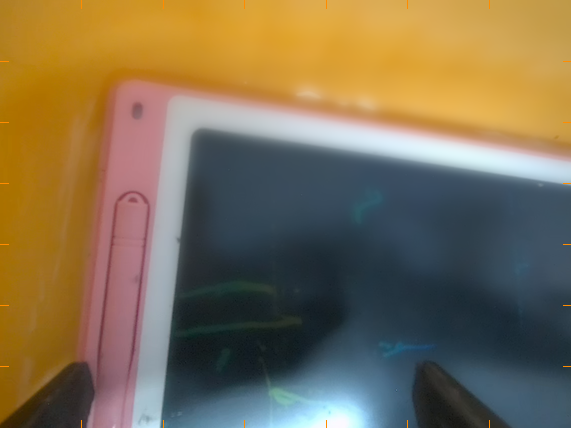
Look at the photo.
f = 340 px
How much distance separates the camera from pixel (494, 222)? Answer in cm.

14.3 centimeters

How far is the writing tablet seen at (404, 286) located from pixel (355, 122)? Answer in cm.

6.1 centimeters

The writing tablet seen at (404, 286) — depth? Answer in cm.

13.5 centimeters

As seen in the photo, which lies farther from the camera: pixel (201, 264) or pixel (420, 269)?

pixel (420, 269)

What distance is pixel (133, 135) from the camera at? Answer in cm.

9.7 centimeters

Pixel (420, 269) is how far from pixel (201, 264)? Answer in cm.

8.3 centimeters

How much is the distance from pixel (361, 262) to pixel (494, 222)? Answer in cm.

5.9 centimeters

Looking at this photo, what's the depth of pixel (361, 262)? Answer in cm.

12.8 centimeters

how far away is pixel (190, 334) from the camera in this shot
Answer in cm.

10.7 centimeters

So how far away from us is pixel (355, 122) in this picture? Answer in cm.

12.0 centimeters

